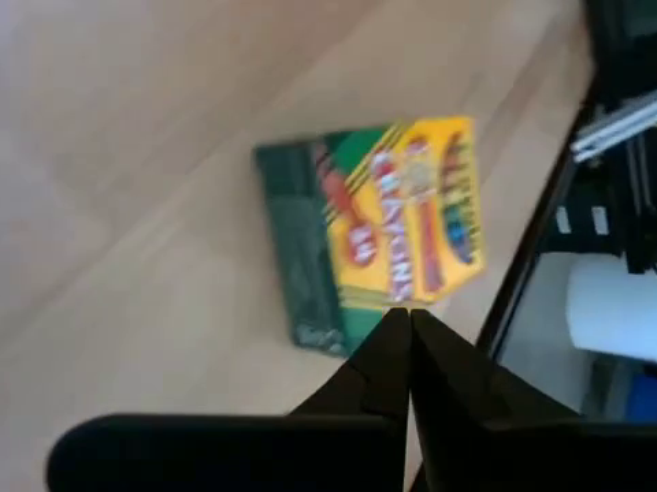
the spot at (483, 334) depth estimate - 274 mm
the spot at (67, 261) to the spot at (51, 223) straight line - 10 mm
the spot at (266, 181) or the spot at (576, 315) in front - The spot at (266, 181)
